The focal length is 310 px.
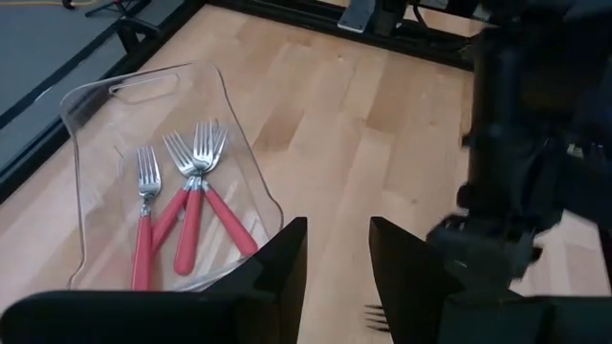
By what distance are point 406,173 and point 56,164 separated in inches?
18.36

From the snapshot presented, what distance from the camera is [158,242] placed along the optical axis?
0.345 meters

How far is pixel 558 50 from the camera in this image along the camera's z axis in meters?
0.159

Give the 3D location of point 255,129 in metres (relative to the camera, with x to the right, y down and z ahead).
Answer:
(-0.078, -0.066, 0.454)

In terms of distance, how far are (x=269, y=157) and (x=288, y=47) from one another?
0.820 ft

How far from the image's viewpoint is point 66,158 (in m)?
0.407

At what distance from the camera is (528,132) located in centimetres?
20.0

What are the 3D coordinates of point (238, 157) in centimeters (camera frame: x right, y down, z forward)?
(-9.6, -2.4, 42.5)

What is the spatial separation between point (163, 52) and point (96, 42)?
1804 mm

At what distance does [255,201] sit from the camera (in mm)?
391

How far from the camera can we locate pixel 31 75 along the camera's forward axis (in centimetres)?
168.8

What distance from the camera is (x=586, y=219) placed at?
207mm

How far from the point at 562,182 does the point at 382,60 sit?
1.355 ft

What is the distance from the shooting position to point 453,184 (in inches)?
16.64

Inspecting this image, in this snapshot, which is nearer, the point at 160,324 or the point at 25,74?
the point at 160,324

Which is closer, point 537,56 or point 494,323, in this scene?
point 494,323

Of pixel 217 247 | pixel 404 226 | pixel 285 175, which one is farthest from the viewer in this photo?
pixel 285 175

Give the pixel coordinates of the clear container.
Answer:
[116,125]
